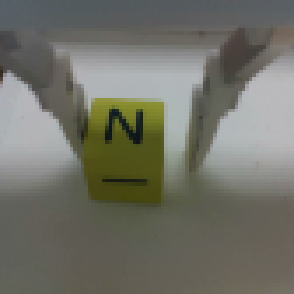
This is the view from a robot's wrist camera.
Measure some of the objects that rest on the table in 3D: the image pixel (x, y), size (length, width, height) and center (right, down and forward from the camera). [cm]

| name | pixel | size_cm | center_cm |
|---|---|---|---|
| yellow letter cube | [124, 141] | [3.6, 3.4, 3.5] | [-0.9, 0.3, 17.1] |

